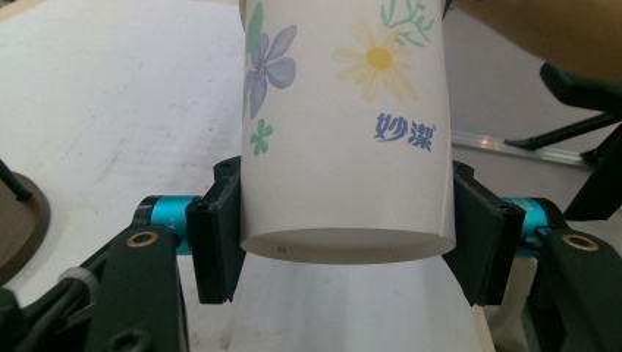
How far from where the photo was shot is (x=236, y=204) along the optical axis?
0.07 meters

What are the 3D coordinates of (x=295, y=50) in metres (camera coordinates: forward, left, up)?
(0.065, 0.003, 0.026)

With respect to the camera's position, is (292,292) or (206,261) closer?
(206,261)

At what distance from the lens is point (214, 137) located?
0.913 ft

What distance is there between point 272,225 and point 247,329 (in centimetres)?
13.5

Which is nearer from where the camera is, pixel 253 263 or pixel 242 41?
pixel 253 263

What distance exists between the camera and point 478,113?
125.0 centimetres

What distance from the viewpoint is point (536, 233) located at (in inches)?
2.66

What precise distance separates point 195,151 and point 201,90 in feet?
0.31

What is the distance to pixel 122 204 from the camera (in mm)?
221

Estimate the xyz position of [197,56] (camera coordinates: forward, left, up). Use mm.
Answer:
(374, 134, 141)

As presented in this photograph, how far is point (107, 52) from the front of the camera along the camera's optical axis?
361mm

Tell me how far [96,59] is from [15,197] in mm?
208

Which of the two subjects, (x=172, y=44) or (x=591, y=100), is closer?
(x=591, y=100)

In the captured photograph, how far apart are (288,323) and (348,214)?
0.14m

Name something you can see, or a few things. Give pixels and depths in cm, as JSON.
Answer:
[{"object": "cup", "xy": [345, 132], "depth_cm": 6.0}]

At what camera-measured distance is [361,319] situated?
0.600ft

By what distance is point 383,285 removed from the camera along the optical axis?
0.650 ft
